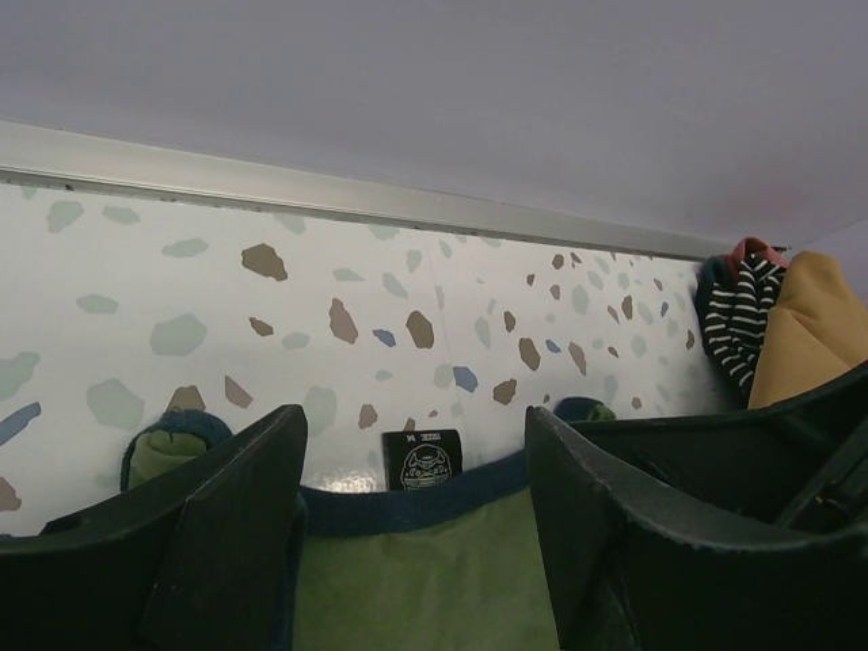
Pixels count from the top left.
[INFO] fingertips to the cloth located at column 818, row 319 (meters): 0.348
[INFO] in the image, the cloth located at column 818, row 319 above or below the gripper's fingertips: above
